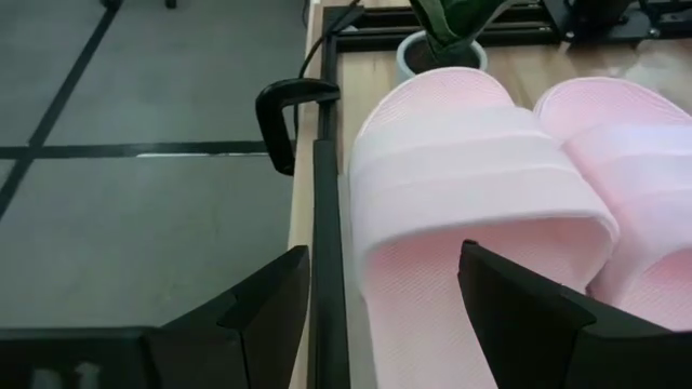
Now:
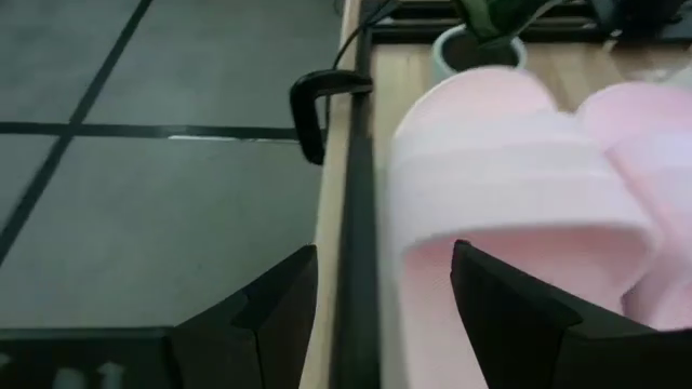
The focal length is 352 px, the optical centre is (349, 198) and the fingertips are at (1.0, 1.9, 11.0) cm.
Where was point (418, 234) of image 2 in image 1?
[379, 236]
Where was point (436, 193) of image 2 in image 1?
[397, 194]
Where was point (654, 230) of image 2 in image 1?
[612, 219]
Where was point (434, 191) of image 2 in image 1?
[395, 192]
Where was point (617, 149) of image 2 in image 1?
[574, 142]
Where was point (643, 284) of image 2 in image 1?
[604, 273]
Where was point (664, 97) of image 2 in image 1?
[617, 92]
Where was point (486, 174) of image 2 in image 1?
[447, 171]
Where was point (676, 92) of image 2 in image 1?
[629, 86]
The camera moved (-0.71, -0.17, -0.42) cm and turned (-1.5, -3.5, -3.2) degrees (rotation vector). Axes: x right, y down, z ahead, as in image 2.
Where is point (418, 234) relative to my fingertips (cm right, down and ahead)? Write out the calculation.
Match in image 1: (379, 236)
Lens distortion: small
Without the rotation = (379, 236) rotated by (1.5, 3.5, 3.2) degrees = (399, 229)
Shift in x = 399 - 418 = -19 px
Pixels from centre = 399 - 349 = 50 px
Depth = (focal length · move right - pixels from centre · move ahead) / shift = (352 · (-0.71) - 50 · (-0.42)) / (-19) = (-249.92 - (-21)) / (-19) = -228.92 / (-19) = 12.0 cm
Right of the camera = (x - centre x) · depth / focal length = (418 - 349) · 12.0 / 352 = 2.4 cm
Down from the camera = (y - centre y) · depth / focal length = (234 - 198) · 12.0 / 352 = 1.2 cm
From the fingertips = (right, down, depth) - fingertips = (2.4, 1.2, 12.0) - (1.0, 1.9, 11.0) = (1.4, -0.7, 1.0) cm
Would the fingertips close on that exact spot? maybe
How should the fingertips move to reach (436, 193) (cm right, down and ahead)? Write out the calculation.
Match in image 1: (397, 194)
Lens distortion: small
Without the rotation = (397, 194) rotated by (1.5, 3.5, 3.2) degrees = (420, 188)
Shift in x = 420 - 436 = -16 px
Pixels from centre = 420 - 349 = 71 px
Depth = (focal length · move right - pixels from centre · move ahead) / shift = (352 · (-0.71) - 71 · (-0.42)) / (-16) = (-249.92 - (-29.82)) / (-16) = -220.1 / (-16) = 13.8 cm
Right of the camera = (x - centre x) · depth / focal length = (436 - 349) · 13.8 / 352 = 3.4 cm
Down from the camera = (y - centre y) · depth / focal length = (193 - 198) · 13.8 / 352 = -0.2 cm
From the fingertips = (right, down, depth) - fingertips = (3.4, -0.2, 13.8) - (1.0, 1.9, 11.0) = (2.4, -2.1, 2.8) cm
Would the fingertips close on that exact spot? no
